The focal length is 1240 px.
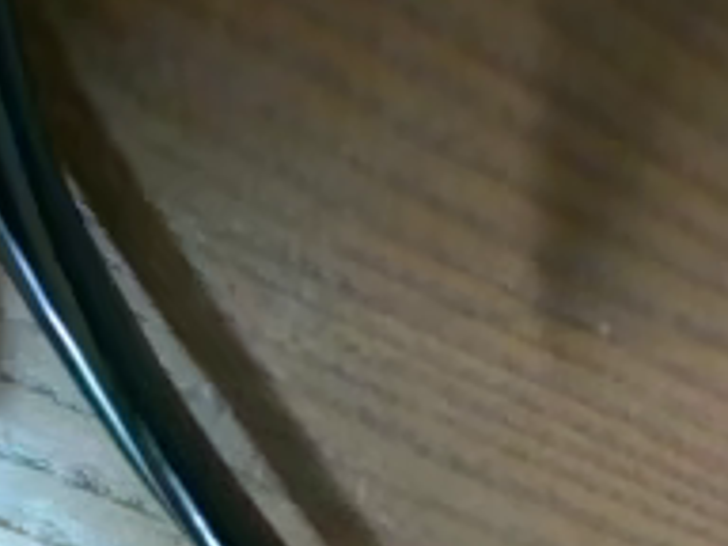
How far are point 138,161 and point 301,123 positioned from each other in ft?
0.050

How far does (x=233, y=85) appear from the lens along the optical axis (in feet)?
0.359

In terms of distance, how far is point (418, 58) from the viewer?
11.4cm

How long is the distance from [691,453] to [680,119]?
38 millimetres

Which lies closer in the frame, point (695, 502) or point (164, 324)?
point (164, 324)

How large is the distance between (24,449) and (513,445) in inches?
2.00

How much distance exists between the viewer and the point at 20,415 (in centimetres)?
11.5

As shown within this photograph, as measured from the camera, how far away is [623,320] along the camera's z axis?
12.9 centimetres

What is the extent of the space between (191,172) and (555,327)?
4.1cm

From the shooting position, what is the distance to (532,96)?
11.8 centimetres

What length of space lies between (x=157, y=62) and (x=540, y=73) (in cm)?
3.6

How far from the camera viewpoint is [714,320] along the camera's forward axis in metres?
0.132

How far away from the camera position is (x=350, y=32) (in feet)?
0.364

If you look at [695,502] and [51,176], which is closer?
[51,176]

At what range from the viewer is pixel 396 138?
0.116 meters

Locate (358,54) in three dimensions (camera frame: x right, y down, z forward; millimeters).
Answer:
(-1, -19, 112)

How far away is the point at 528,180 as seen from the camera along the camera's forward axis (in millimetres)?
121

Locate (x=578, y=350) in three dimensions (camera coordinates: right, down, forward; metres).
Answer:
(0.022, 0.008, 0.129)

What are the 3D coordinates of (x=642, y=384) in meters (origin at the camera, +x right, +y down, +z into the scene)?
(0.029, 0.012, 0.133)
